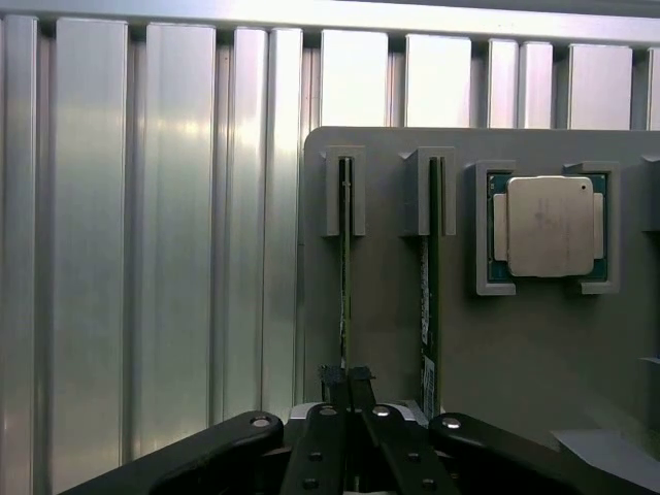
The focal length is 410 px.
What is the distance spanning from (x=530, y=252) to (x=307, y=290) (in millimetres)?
98

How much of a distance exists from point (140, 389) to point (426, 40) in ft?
0.688

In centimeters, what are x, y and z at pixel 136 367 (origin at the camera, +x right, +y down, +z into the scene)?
(-8.8, 5.3, 18.5)

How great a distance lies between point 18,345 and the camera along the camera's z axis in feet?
0.596

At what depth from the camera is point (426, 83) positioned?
0.189 meters

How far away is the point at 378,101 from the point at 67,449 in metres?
0.214

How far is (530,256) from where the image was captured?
172mm

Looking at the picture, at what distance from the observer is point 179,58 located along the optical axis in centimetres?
18.4

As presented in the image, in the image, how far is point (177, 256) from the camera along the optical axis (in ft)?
0.609

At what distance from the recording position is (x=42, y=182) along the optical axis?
0.182 metres

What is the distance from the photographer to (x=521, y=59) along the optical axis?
193mm

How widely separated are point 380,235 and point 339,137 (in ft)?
0.156

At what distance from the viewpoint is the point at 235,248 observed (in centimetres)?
18.7

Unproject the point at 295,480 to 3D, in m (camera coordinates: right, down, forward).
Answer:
(-0.006, 0.042, 0.073)

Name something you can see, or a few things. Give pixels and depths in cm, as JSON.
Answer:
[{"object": "ram", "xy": [345, 268], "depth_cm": 16.7}, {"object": "processor chip", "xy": [549, 225], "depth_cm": 17.2}, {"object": "grey holder", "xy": [536, 351], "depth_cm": 18.6}]
